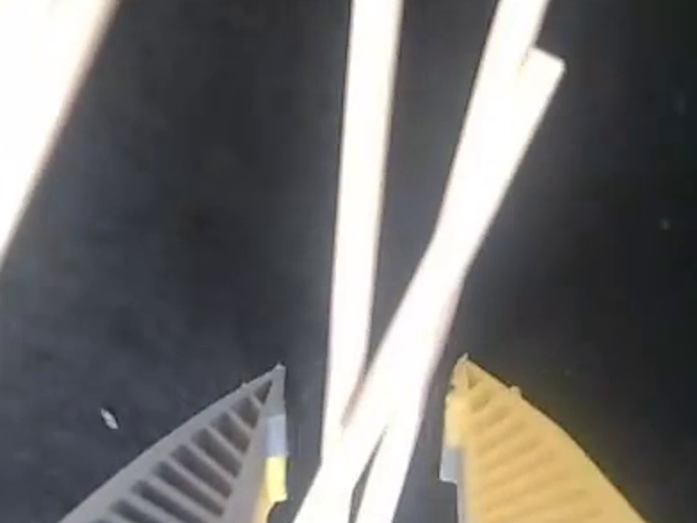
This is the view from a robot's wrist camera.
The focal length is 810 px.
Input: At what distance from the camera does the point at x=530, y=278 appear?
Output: Roughly 4.9 in.
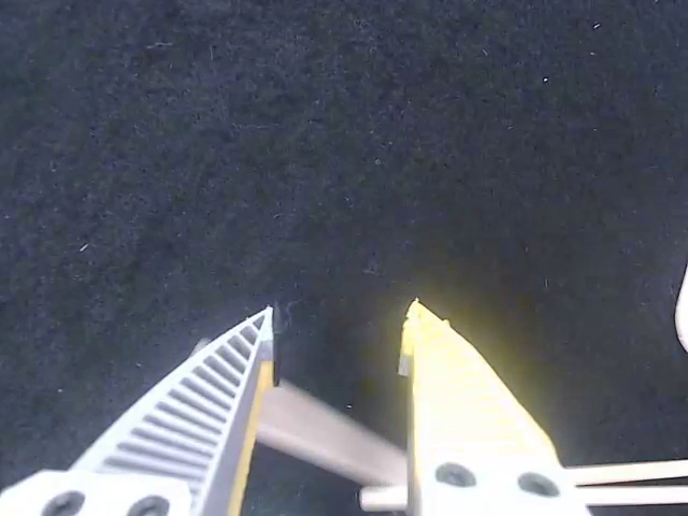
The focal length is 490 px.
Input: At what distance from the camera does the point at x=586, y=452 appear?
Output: Roughly 7.4 in.
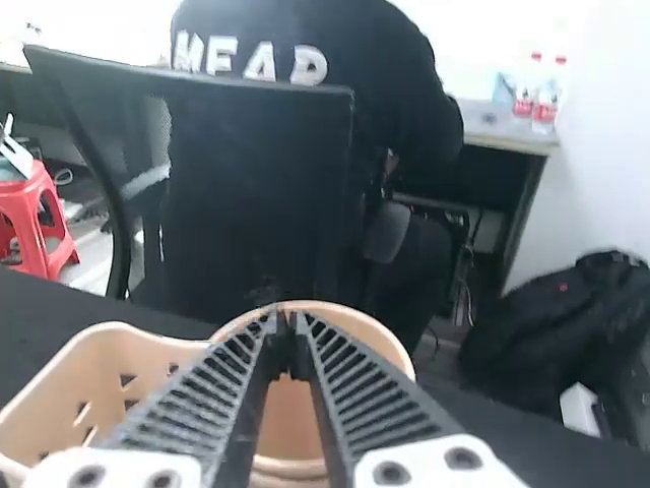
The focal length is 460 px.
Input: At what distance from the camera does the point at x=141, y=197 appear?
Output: Roughly 27.3 in.
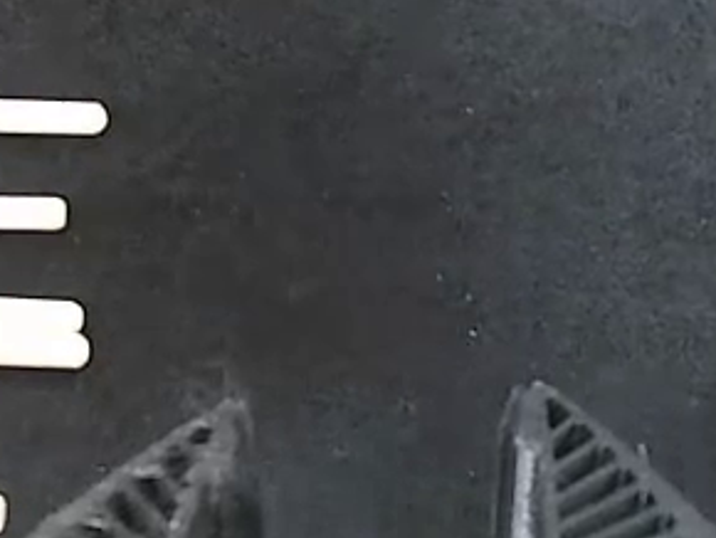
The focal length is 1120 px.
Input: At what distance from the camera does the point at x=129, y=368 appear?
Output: Roughly 7.3 in.
